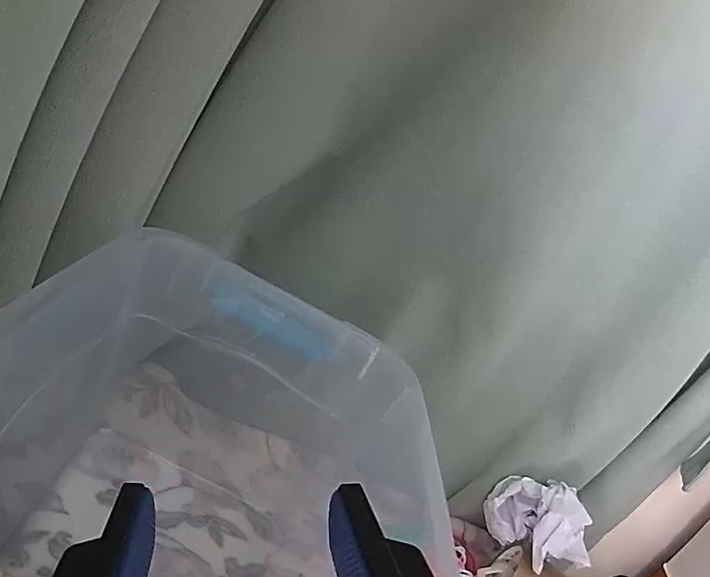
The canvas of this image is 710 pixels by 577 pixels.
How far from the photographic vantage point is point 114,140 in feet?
0.91

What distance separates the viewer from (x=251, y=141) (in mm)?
369

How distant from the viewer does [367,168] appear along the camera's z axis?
1.277 ft

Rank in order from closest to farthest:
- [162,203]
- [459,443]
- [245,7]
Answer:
1. [245,7]
2. [162,203]
3. [459,443]

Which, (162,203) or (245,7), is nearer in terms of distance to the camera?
(245,7)

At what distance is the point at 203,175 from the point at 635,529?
2.024 feet

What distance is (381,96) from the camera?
0.37 meters

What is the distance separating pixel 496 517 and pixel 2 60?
0.47 m

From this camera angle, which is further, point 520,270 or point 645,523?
point 645,523

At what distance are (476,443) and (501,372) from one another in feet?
0.25

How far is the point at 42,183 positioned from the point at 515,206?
0.32 m

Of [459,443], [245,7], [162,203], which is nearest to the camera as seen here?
[245,7]

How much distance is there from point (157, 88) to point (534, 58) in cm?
25.7

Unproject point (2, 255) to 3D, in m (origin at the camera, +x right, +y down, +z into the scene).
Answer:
(-0.191, -0.024, 0.251)

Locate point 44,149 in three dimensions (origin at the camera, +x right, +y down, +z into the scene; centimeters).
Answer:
(-15.3, -7.6, 23.6)

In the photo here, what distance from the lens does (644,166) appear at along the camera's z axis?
1.243ft

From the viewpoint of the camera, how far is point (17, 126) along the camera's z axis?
0.21m

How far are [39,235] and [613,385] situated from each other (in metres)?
0.45

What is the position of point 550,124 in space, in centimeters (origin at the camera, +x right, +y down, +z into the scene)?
(14.7, -12.1, 36.7)

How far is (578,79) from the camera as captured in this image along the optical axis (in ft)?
1.17

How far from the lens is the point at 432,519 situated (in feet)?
0.69

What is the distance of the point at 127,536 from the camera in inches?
3.36
